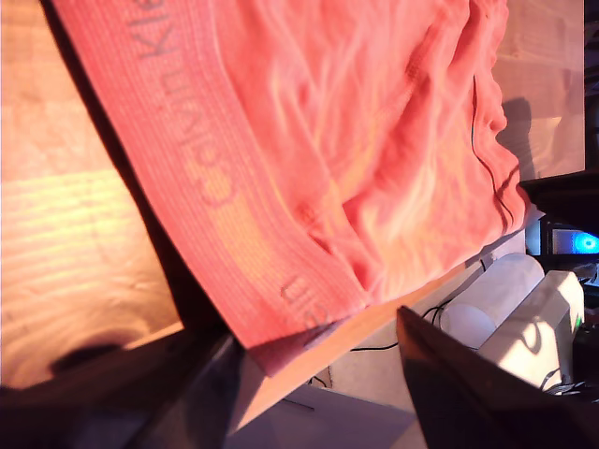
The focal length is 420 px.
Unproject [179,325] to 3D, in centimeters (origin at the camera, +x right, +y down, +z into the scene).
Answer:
(-3.7, 2.6, 12.1)

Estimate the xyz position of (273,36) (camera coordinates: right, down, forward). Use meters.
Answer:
(-0.012, -0.063, 0.135)

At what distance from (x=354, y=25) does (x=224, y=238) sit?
101 millimetres

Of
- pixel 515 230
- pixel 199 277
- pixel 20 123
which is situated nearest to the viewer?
pixel 20 123

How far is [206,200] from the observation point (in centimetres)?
11.9

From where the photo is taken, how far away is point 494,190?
266 millimetres

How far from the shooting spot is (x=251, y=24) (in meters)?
0.13

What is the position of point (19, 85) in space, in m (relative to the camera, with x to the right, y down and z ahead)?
(-0.061, -0.031, 0.089)

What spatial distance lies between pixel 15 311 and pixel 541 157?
40.2 centimetres

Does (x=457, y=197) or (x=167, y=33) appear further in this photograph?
(x=457, y=197)

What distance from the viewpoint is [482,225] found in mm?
247

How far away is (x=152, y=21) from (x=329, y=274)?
0.09 meters

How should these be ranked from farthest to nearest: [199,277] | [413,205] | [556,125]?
[556,125], [413,205], [199,277]

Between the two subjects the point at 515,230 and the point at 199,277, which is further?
the point at 515,230

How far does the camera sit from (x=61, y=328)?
98 mm

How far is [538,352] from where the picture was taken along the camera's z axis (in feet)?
1.18

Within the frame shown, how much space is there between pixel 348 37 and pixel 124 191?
10.4 centimetres

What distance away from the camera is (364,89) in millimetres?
172

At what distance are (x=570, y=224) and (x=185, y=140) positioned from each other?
0.25m

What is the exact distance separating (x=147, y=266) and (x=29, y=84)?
0.161 feet

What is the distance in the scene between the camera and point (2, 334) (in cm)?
9.0

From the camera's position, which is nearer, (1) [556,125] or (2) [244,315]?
(2) [244,315]

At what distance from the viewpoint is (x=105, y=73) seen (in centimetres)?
9.9
